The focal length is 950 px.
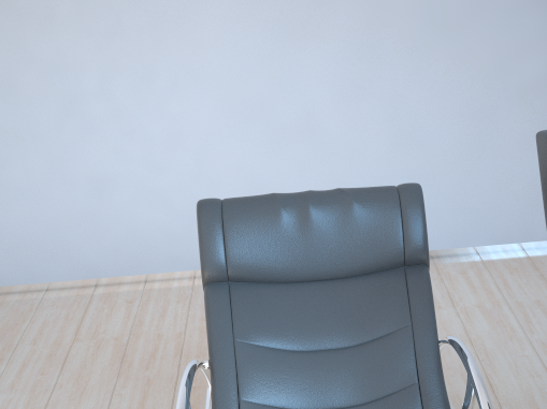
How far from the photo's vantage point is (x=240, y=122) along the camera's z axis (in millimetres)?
4769

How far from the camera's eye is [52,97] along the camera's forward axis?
473 cm

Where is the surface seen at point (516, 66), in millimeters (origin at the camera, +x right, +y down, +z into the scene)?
(1212, -696, 4691)

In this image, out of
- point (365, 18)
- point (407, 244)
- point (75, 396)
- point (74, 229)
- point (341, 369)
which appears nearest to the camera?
point (341, 369)

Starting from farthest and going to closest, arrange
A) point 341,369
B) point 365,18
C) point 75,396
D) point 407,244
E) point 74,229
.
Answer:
point 74,229, point 365,18, point 75,396, point 407,244, point 341,369

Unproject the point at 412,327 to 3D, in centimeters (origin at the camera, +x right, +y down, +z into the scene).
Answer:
(42, 37, 283)

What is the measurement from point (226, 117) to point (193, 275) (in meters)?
0.86

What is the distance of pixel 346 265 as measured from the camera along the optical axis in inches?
119

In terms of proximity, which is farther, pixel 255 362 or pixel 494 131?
pixel 494 131

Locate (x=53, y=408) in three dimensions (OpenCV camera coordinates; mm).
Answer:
(-860, 805, 3847)

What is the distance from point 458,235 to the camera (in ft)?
16.3

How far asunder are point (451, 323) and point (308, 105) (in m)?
1.31

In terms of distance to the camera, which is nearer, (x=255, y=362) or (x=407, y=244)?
(x=255, y=362)

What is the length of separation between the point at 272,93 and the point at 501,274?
1.45 meters

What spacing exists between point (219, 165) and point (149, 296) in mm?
740

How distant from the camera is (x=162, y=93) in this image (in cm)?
473

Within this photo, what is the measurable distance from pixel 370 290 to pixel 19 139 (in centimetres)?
244

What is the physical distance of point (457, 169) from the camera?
15.9ft

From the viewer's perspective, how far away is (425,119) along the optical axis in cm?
477

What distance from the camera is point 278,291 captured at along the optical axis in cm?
300

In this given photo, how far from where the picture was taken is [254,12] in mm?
4605

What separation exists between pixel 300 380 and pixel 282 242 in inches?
18.5

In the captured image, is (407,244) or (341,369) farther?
(407,244)
